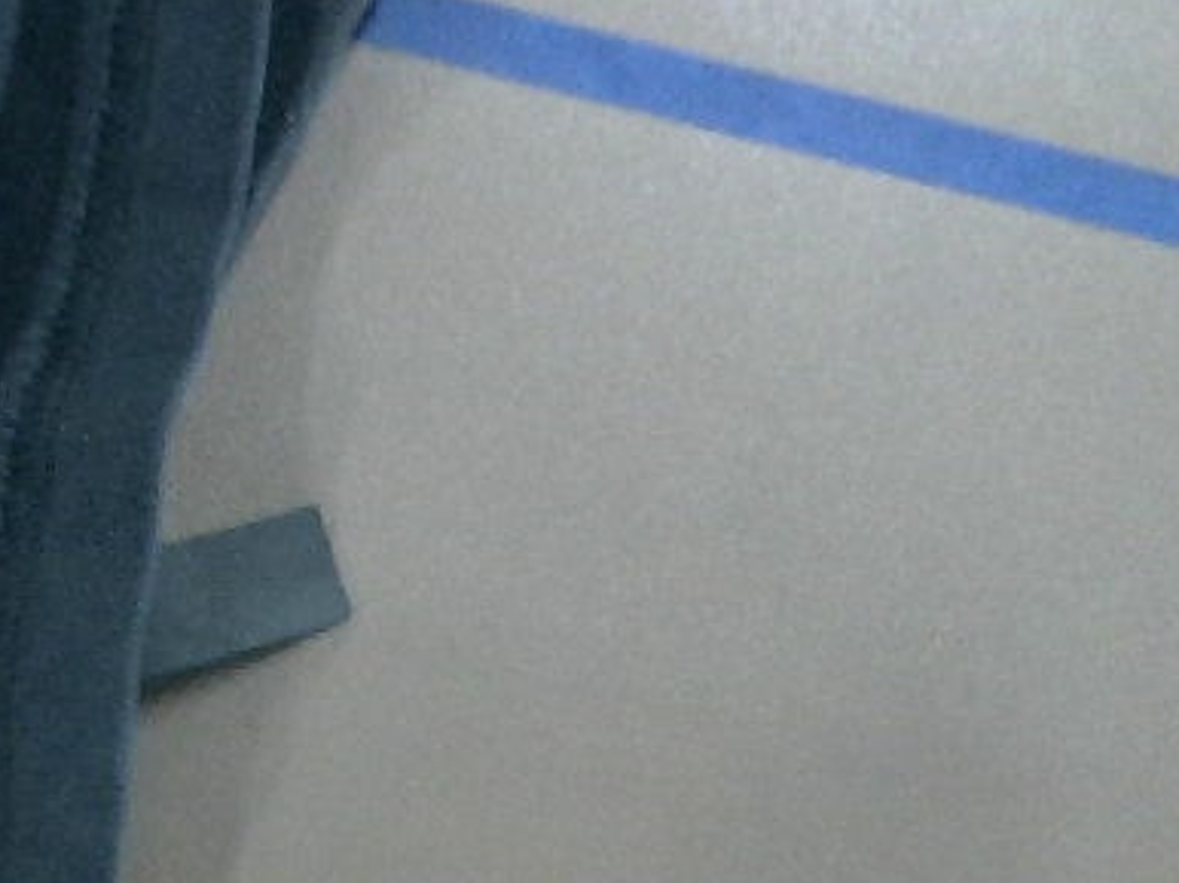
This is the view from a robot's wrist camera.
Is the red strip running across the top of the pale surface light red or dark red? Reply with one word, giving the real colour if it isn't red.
Blue

the thing at [236, 597] how wide
Measure in inches. Digits only.
0.7

I need the length of the thing at [236, 597]. Measure in inches. Digits only.
1.0

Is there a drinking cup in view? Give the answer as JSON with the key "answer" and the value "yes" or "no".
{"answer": "no"}

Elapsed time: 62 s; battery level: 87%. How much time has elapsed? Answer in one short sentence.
The elapsed time is 62 s.

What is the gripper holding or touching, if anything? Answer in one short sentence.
No gripper is visible in the photo, and nothing can be seen being held.

